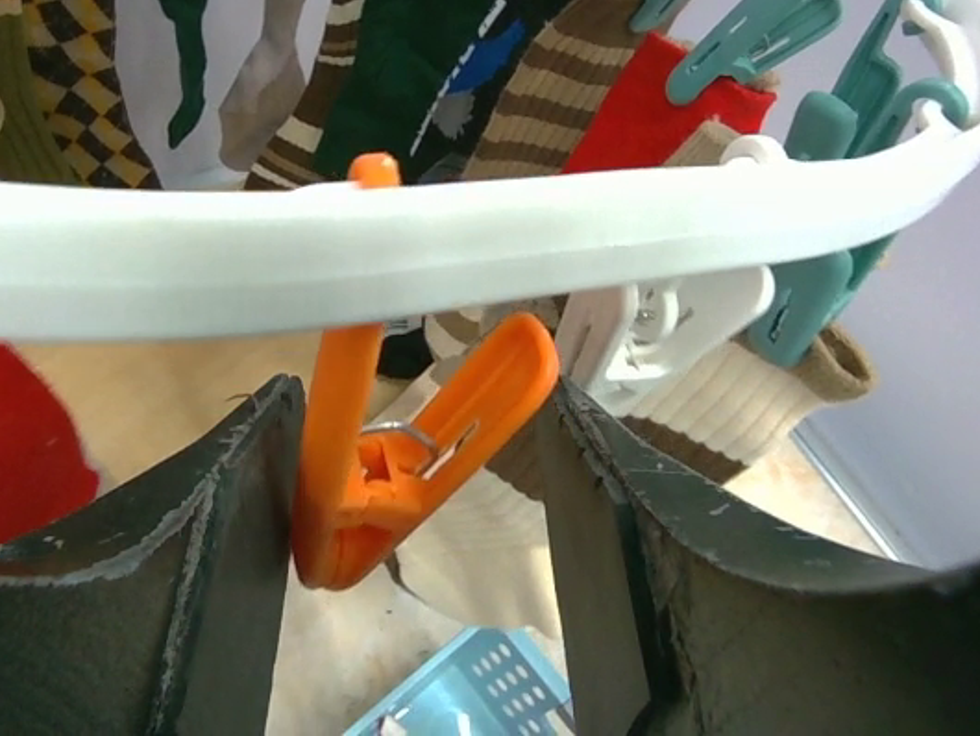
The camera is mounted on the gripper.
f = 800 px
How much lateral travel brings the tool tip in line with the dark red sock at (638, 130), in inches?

3.0 inches right

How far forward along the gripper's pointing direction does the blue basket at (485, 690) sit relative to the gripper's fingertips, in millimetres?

52 millimetres

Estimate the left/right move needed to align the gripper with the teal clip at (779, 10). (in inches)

4.2 inches right

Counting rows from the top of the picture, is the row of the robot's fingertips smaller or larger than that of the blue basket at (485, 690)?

smaller

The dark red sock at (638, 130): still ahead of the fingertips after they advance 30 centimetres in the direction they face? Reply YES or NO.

NO

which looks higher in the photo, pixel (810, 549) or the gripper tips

the gripper tips

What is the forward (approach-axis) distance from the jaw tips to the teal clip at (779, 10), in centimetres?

13.7 centimetres

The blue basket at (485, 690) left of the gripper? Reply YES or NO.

NO

